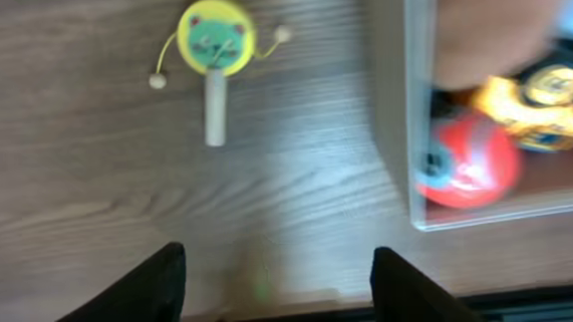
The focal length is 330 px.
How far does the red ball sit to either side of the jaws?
My estimate is 10.2 centimeters right.
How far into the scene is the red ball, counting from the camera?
About 17.5 centimeters.
